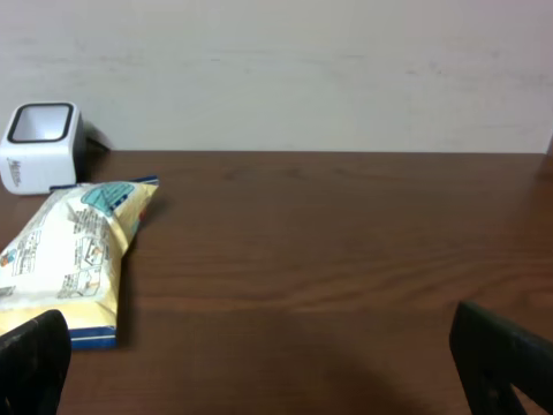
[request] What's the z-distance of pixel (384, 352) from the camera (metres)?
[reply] Depth: 0.29 m.
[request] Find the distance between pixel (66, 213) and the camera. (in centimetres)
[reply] It's 33 cm away.
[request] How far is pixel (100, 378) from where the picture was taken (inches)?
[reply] Roughly 10 in from the viewpoint.
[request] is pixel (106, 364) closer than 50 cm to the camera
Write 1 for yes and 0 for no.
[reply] 1
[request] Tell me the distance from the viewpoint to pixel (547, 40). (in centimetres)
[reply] 58 cm.
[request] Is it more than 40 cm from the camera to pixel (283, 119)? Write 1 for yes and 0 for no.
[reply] 1
